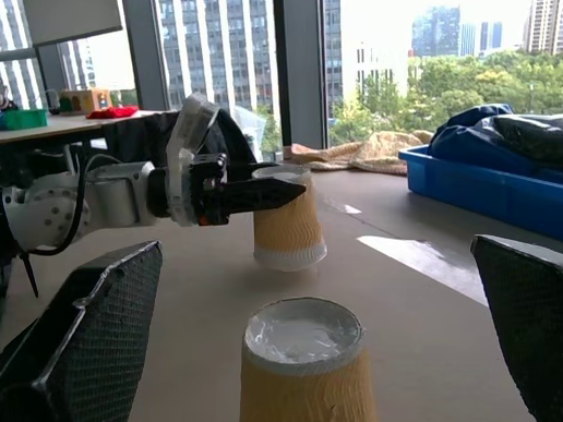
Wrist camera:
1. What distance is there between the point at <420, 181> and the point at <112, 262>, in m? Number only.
0.58
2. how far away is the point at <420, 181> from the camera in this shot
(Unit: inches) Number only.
24
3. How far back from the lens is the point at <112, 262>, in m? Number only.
0.08
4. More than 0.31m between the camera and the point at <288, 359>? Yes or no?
No.
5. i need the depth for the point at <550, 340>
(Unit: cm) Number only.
7
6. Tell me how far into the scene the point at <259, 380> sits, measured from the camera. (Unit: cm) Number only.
18
